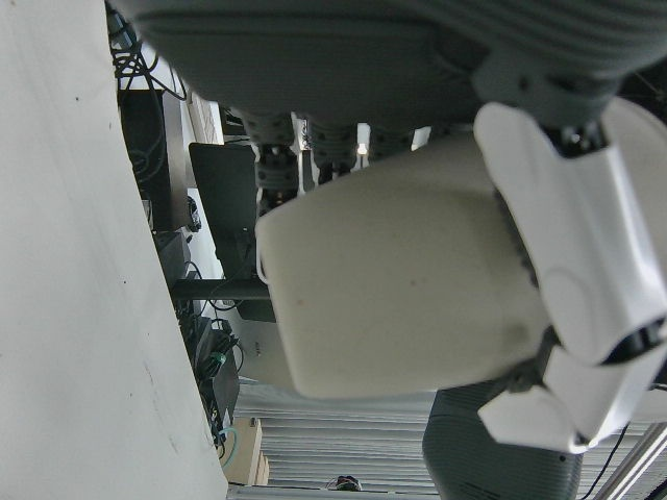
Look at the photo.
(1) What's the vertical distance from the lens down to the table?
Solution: ~294 mm
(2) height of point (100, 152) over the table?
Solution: ~0 mm
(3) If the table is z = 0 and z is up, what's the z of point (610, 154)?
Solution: ~332 mm
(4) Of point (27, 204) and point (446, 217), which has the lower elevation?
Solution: point (27, 204)
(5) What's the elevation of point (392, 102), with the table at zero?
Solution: ~300 mm
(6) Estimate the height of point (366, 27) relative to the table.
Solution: ~295 mm
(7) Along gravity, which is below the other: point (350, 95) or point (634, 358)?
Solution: point (350, 95)
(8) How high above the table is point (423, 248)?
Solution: ~310 mm
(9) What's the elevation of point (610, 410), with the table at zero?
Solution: ~343 mm
